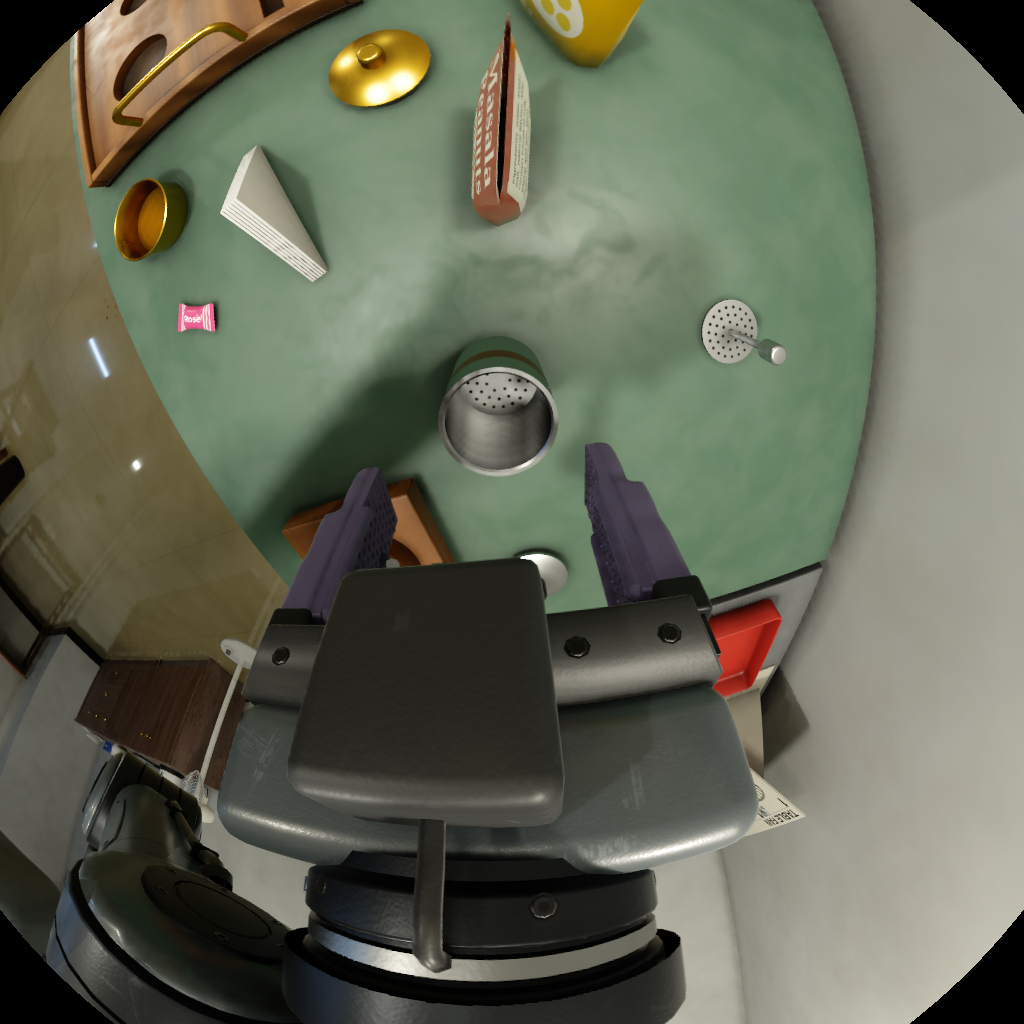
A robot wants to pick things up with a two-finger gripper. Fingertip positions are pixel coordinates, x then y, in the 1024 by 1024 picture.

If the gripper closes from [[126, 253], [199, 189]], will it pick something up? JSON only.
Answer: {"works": true}

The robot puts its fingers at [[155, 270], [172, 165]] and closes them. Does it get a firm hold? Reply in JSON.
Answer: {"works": true}

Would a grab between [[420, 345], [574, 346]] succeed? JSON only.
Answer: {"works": false, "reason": "slips"}

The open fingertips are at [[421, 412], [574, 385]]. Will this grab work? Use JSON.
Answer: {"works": true}

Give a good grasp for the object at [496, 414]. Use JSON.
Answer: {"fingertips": [[425, 403], [570, 401]]}

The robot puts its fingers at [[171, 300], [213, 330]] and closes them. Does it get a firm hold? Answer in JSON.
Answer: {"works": false, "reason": "slips"}

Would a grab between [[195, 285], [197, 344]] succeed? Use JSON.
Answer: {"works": true}

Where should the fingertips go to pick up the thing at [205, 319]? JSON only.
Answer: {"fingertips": [[197, 344], [198, 290]]}

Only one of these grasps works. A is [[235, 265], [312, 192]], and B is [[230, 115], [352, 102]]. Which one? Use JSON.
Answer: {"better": "A", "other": "misses"}

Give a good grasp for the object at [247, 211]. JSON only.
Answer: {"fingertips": [[229, 236], [293, 177]]}

